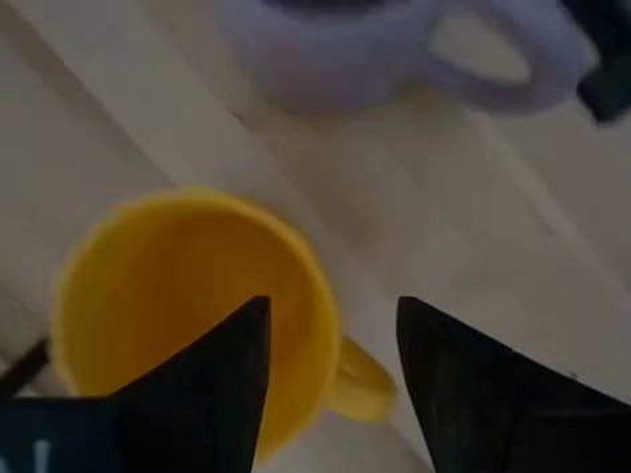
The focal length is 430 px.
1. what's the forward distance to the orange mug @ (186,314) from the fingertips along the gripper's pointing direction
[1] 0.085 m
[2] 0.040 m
1
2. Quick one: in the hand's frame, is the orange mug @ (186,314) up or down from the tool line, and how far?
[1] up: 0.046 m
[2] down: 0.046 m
2
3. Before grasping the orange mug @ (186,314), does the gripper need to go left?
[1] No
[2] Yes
2
